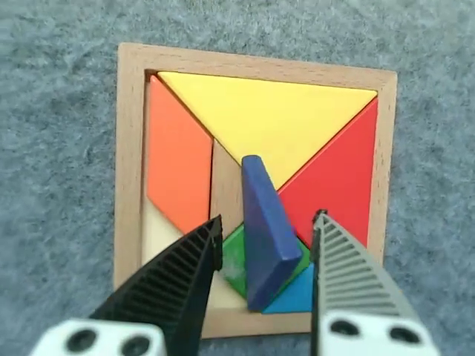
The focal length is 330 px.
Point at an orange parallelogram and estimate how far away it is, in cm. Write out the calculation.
Pixel: (178, 162)
Endpoints: (175, 226), (181, 103)
Apparent span = sqrt((181 - 175)**2 + (226 - 103)**2) = 123 px
Actual span ~ 5.0 cm
Distance from the camera = focal length * actual span / apparent span = 330 * 5.0 / 123 = 13.4 cm
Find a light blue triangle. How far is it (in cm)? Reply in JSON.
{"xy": [297, 297], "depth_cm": 14.8}
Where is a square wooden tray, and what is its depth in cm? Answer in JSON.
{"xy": [130, 148], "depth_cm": 13.1}
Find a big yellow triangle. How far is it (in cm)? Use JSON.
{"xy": [274, 119], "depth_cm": 14.1}
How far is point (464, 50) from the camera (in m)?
0.166
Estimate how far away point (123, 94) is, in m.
0.130
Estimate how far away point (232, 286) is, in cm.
14.3
